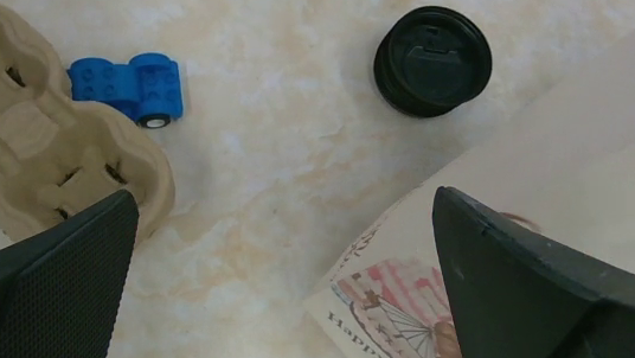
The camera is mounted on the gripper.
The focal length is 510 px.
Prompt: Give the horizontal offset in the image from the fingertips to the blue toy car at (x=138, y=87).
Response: Left by 121 millimetres

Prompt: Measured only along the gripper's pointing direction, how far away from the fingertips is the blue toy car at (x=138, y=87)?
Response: Roughly 220 millimetres

